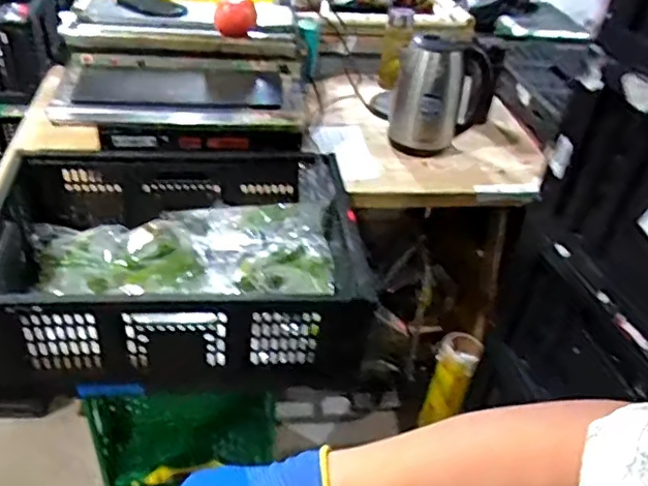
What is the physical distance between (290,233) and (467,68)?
51.5cm

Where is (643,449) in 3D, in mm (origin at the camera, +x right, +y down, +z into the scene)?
(151, 98, 296)

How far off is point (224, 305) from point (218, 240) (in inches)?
13.89

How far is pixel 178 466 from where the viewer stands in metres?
1.463

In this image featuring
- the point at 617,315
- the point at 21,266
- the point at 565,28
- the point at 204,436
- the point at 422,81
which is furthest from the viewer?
the point at 565,28

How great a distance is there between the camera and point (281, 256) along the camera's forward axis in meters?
1.169

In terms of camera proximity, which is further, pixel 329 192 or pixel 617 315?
pixel 329 192

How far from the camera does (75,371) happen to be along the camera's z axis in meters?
0.910

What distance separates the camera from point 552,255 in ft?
2.373

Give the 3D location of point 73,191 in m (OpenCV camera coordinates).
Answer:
(-0.463, -0.095, 1.116)

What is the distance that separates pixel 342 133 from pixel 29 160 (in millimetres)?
634

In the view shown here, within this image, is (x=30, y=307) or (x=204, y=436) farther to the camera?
(x=204, y=436)

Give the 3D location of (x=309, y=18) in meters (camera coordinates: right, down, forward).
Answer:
(-0.038, -0.573, 1.559)

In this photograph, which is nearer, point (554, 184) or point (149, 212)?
point (554, 184)

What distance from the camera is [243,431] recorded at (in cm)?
149.7

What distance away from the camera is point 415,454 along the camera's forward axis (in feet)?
1.277

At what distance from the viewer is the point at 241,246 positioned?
1207 millimetres

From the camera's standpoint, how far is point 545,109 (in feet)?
4.785

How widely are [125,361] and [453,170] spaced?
758mm

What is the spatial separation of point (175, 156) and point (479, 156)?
2.241 feet

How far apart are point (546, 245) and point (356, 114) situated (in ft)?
2.514

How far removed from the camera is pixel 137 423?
144.9cm

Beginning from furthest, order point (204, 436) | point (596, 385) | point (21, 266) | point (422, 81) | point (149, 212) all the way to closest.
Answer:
point (204, 436)
point (422, 81)
point (149, 212)
point (21, 266)
point (596, 385)
